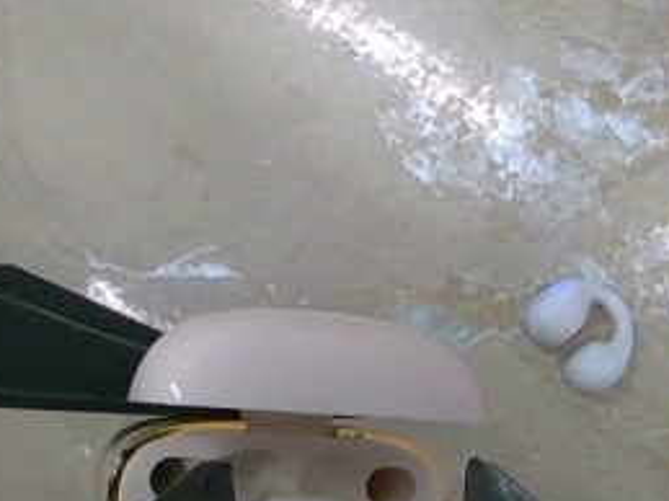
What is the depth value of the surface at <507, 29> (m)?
It's roughly 0.266m from the lens.
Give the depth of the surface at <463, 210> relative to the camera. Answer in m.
I'd say 0.264m.
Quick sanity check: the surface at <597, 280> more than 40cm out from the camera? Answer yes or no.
no
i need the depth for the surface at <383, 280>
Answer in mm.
Its depth is about 268mm.
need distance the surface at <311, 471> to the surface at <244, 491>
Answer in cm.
Around 1.1cm, point to point.
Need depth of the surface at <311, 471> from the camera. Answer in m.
The depth is 0.152m.
